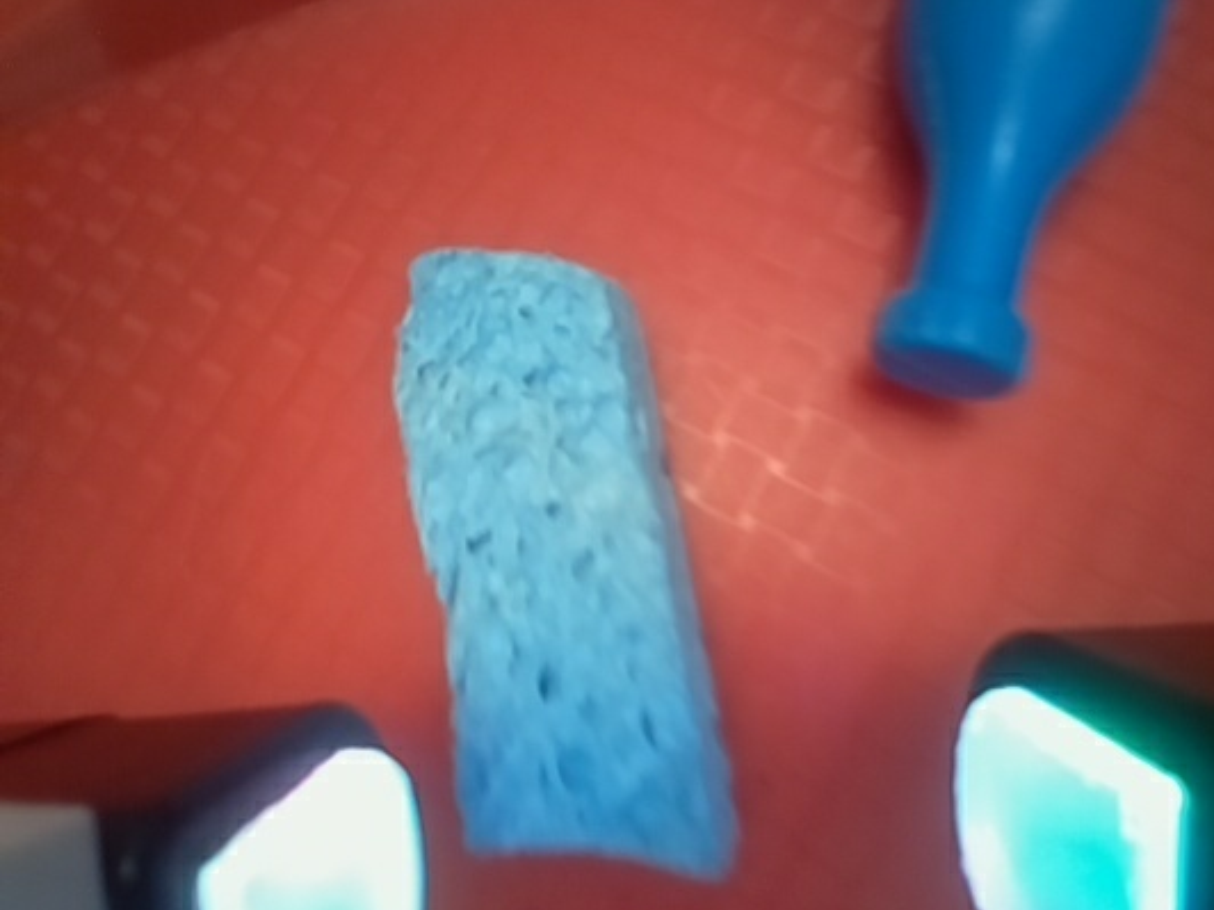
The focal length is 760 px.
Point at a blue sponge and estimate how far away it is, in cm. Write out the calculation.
Pixel: (567, 575)
Edge pixels: (509, 254), (605, 853)
Apparent size = sqrt((605 - 509)^2 + (853 - 254)^2) = 607 px
Actual size ≈ 6.6 cm
Depth = focal length * actual size / apparent size = 760 * 6.6 / 607 = 8.3 cm
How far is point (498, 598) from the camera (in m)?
0.079
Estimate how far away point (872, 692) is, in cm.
9.6
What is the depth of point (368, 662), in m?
0.098
